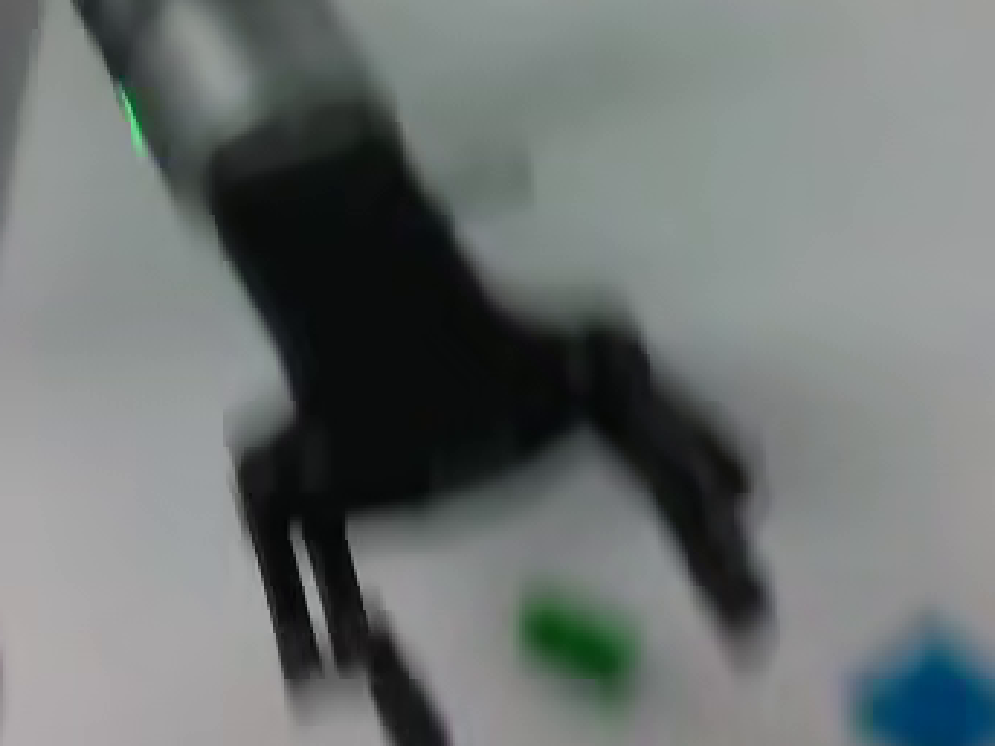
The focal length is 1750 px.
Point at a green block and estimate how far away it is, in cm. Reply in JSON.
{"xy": [575, 642], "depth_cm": 45.3}
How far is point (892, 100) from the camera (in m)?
0.602
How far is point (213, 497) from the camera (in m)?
0.517
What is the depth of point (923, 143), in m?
0.583
